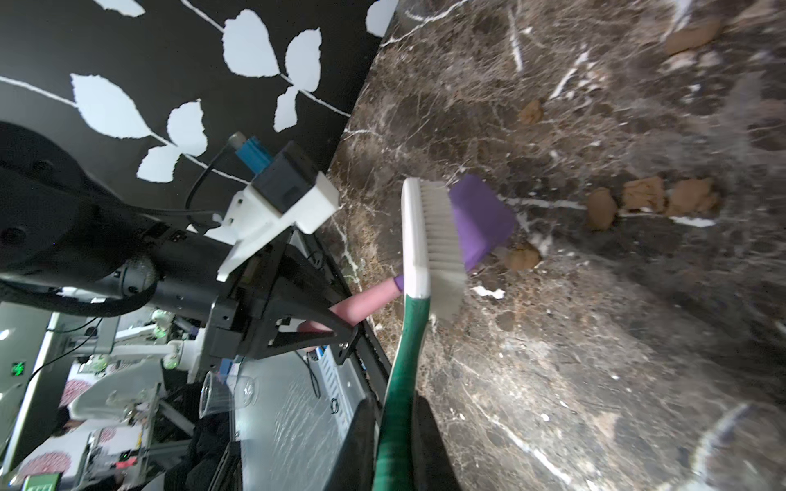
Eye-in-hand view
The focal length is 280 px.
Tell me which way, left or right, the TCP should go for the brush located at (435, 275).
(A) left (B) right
B
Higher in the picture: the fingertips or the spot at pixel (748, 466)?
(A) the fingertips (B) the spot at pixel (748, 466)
A
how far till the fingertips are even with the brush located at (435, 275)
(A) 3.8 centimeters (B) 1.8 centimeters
A
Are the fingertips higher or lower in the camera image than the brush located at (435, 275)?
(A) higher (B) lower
B
